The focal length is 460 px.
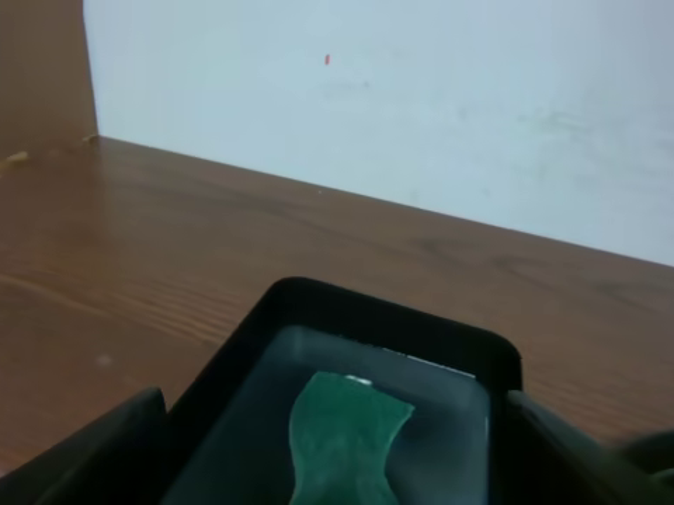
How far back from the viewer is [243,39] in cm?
56.7

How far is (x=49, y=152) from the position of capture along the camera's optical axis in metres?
0.62

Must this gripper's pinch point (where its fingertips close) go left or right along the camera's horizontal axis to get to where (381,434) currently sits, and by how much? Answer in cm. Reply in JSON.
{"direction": "right", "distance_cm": 2.7}

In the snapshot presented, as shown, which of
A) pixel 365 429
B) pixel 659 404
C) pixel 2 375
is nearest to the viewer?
pixel 365 429

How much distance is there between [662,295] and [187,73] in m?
0.64

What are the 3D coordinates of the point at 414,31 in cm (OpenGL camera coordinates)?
(8.7, 24.9, -51.1)

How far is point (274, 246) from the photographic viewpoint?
484 millimetres

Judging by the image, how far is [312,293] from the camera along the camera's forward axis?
1.185ft

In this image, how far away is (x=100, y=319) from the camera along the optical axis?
0.35 meters

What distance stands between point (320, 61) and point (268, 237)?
0.23 metres

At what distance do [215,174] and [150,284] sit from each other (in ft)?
0.86

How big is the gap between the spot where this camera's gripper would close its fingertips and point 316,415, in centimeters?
17.9

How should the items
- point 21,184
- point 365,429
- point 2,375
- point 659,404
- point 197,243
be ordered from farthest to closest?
1. point 21,184
2. point 197,243
3. point 659,404
4. point 2,375
5. point 365,429

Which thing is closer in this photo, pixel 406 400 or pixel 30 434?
pixel 30 434

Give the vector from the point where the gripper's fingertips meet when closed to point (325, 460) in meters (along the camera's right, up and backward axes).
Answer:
(-0.005, -0.077, -0.146)

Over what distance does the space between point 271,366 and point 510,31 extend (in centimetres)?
42.6

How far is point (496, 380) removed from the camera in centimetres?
33.3

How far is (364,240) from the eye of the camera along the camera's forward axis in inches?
20.40

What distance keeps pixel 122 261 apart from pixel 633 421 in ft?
1.46

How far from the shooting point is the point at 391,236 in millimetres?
536

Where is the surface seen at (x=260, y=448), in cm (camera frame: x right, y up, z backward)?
(-4.6, -11.8, -27.4)

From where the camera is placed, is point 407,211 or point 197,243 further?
point 407,211

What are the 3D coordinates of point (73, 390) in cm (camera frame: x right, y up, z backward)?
(-17.1, -9.0, -29.3)

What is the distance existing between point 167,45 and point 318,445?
55.8 centimetres

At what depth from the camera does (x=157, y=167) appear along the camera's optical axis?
0.62m

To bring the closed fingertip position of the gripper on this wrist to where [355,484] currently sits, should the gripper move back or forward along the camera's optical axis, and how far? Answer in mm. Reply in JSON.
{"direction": "forward", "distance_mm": 136}

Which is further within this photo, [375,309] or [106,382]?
[375,309]
